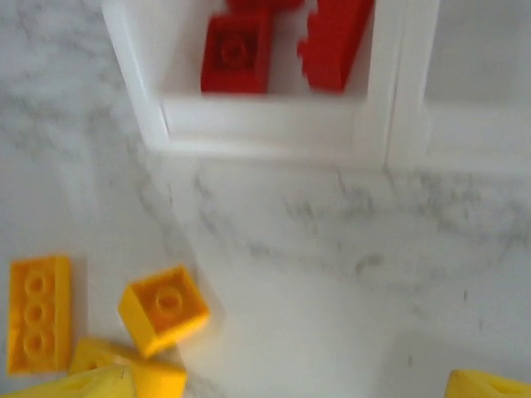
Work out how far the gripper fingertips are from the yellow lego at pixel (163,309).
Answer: Approx. 4.5 in.
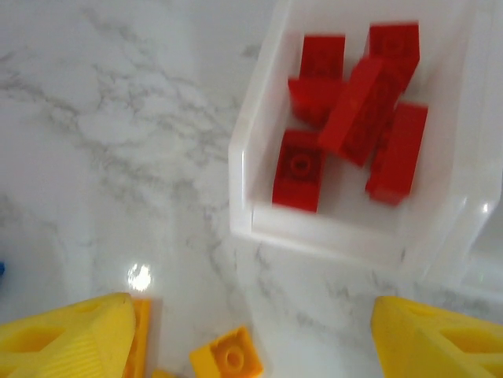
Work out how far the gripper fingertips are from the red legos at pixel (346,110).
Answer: Approx. 5.9 in.
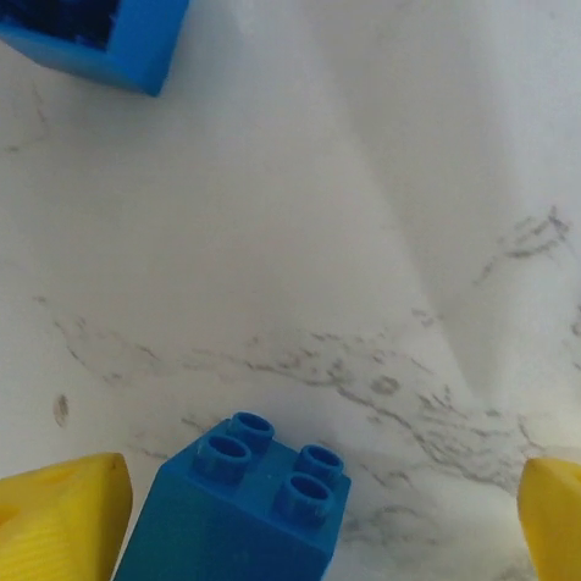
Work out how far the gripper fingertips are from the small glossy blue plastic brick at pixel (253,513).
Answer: Approx. 0.9 in.
